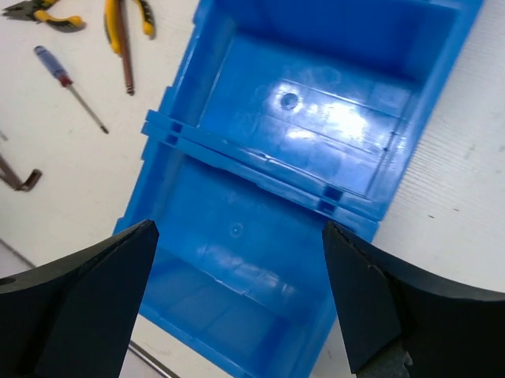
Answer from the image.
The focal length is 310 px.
**Estimate how much forward motion is left before the fingertips come level with the red-blue screwdriver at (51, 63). Report lengths in centimetres.**
33.2 cm.

